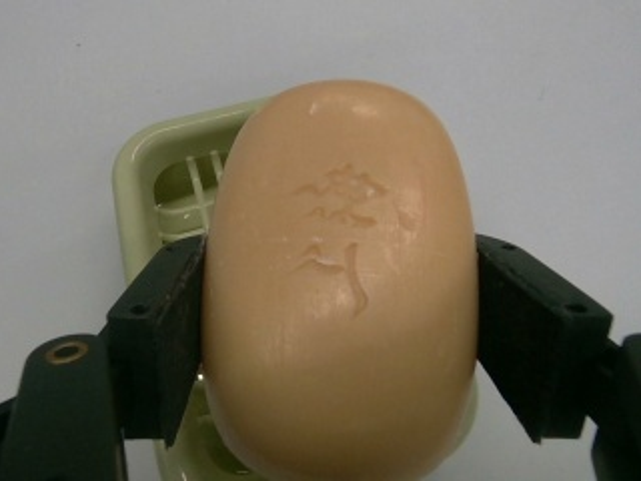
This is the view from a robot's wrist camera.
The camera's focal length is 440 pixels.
Camera-to-peach soap seen at (341, 279) range?
about 7.6 cm

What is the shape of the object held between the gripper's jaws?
It is a rounded oval.

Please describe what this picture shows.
A dark gripper holds a peach-coloured bar of soap with engraved markings above a pale green slotted dish on a plain, light surface.

Which of the two, the green dish seen at (165, 181) or the spot at pixel (563, 151), is further from the camera?
the spot at pixel (563, 151)

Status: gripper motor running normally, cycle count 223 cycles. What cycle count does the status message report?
The reported cycle count is 223 cycles.

